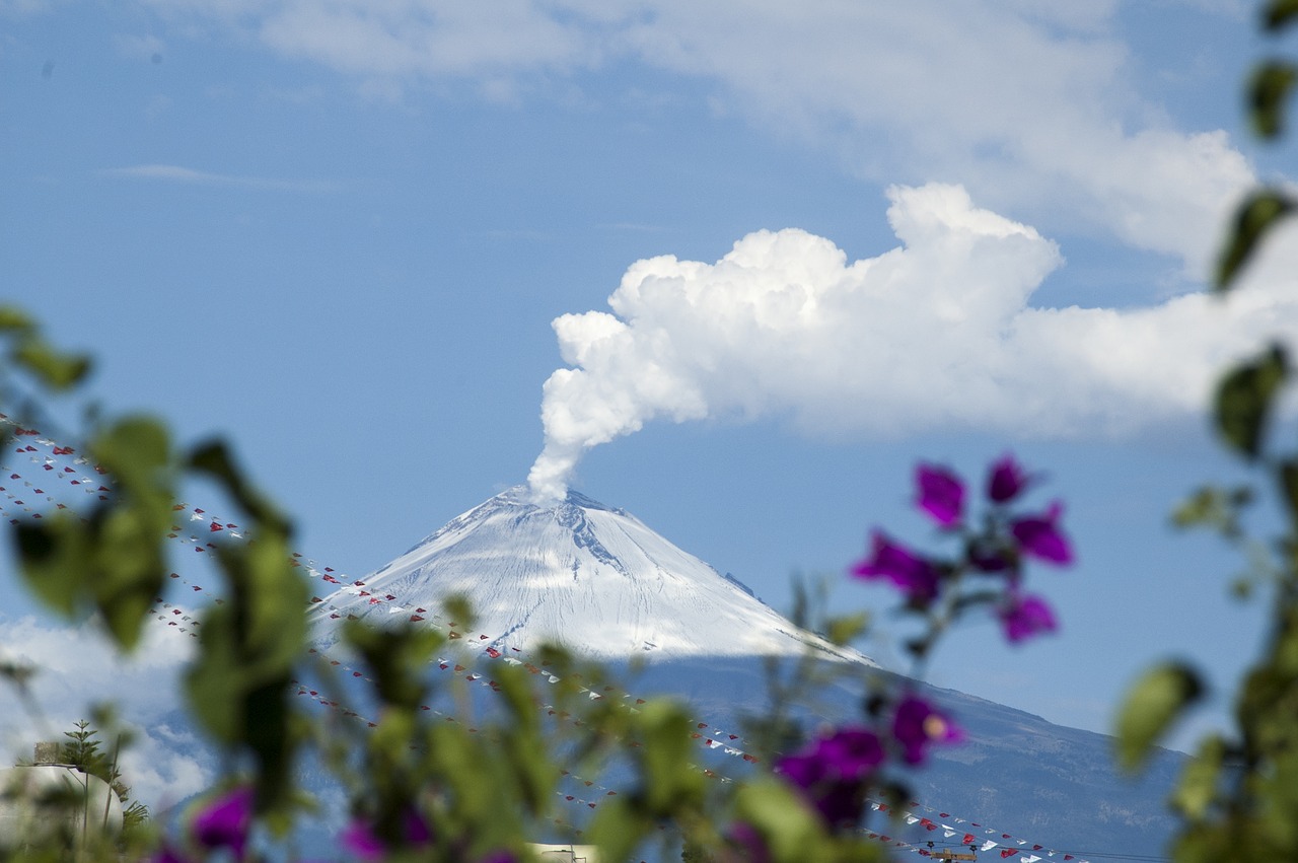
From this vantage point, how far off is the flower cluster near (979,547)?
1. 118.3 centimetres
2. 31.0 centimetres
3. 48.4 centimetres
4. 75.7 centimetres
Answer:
1
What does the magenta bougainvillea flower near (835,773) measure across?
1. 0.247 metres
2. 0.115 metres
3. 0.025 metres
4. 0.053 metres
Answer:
4
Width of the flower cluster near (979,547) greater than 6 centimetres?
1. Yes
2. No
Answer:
1
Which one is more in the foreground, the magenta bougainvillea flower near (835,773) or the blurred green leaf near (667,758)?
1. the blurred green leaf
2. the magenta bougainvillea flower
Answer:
1
